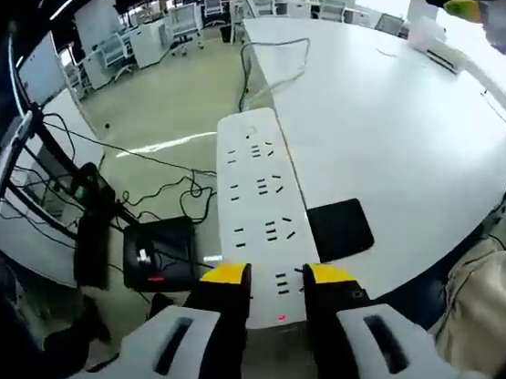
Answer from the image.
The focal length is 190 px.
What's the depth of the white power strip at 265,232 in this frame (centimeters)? Around 14.5 cm.
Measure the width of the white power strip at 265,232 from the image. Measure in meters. Around 0.072 m.
